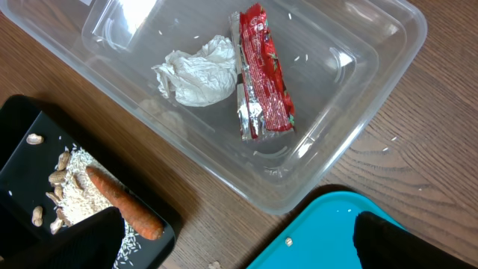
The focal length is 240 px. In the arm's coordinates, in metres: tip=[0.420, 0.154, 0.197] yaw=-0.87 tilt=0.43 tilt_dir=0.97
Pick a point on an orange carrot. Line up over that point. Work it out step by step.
Orange carrot: pixel (145, 223)
Going straight down, the gripper lands at: (258, 157)
Offset right in the picture ≈ -0.132 m
Offset up in the picture ≈ -0.081 m
Picture right, in the arm's axes = (cos(yaw), sin(yaw)) = (cos(-0.87), sin(-0.87)) = (0.645, -0.764)
Picture up, in the arm's axes = (-sin(yaw), cos(yaw)) = (0.764, 0.645)
Move = offset right × picture right + offset up × picture up = -0.132 × (0.645, -0.764) + (-0.081) × (0.764, 0.645) = (-0.147, 0.049) m
New position = tip + move = (0.420, 0.154) + (-0.147, 0.049) = (0.273, 0.203) m
Distance to move = √((-0.147)² + 0.049²) = 0.155 m
Lined up already (within 0.02 m)? 0.155 ≥ 0.02, so no
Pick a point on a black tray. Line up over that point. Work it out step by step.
Black tray: pixel (28, 161)
Going straight down, the gripper lands at: (258, 157)
Offset right in the picture ≈ -0.317 m
Offset up in the picture ≈ -0.015 m
Picture right, in the arm's axes = (cos(yaw), sin(yaw)) = (cos(-0.87), sin(-0.87)) = (0.645, -0.764)
Picture up, in the arm's axes = (-sin(yaw), cos(yaw)) = (0.764, 0.645)
Move = offset right × picture right + offset up × picture up = -0.317 × (0.645, -0.764) + (-0.015) × (0.764, 0.645) = (-0.216, 0.233) m
New position = tip + move = (0.420, 0.154) + (-0.216, 0.233) = (0.204, 0.387) m
Distance to move = √((-0.216)² + 0.233²) = 0.318 m
Lined up already (within 0.02 m)? 0.318 ≥ 0.02, so no
